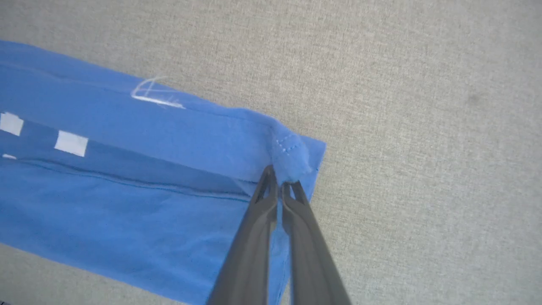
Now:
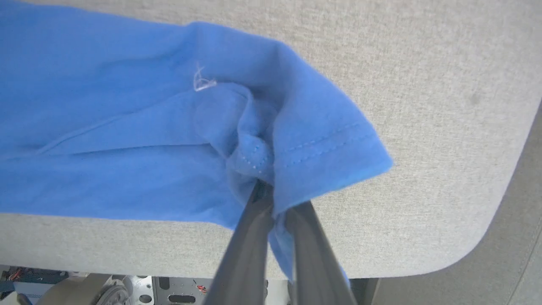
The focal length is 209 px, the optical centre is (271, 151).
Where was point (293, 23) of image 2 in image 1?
[401, 160]
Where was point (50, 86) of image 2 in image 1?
[193, 180]
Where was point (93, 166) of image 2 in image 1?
[204, 254]
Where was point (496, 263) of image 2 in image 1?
out of view
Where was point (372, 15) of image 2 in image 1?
[465, 161]
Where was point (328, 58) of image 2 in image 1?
[427, 191]
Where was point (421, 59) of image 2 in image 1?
[505, 200]
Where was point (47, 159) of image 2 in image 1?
[165, 239]
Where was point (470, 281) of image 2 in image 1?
out of view
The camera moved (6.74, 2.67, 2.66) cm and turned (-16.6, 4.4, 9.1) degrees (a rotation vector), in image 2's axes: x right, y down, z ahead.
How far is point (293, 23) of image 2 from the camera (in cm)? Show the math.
Match in image 1: (401, 160)
Lens distortion: small
With the camera's turn undone = (401, 160) rotated by (16.6, -4.4, -9.1) degrees = (380, 80)
Shift in x = 380 − 293 = 87 px
Pixels from centre = 380 − 271 = 109 px
Depth = (focal length × move right − pixels from centre × move ahead) ÷ shift = (209 × 6.74 − 109 × 2.66) ÷ 87 = (1408.66 − 289.94) ÷ 87 = 1118.72 ÷ 87 = 12.9 cm
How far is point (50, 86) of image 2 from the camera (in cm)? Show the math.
Match in image 1: (193, 180)
Lens distortion: too large to triangulate
Depth ≈ 12.0 cm
